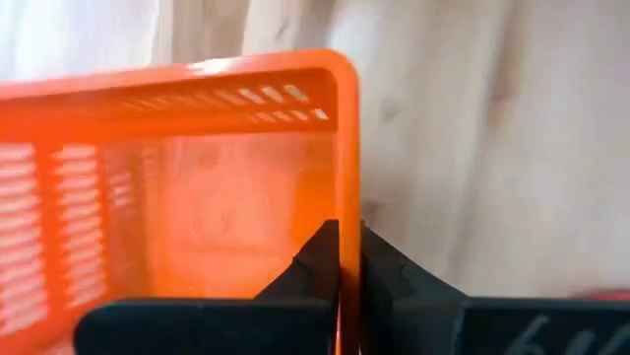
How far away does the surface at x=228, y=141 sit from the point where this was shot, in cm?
about 16.7 cm
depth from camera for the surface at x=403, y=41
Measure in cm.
about 16.8 cm
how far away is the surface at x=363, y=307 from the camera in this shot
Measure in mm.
about 78 mm
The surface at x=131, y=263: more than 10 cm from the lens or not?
yep
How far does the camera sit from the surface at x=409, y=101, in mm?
about 170 mm
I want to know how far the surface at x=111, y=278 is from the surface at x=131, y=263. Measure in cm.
about 1.3 cm
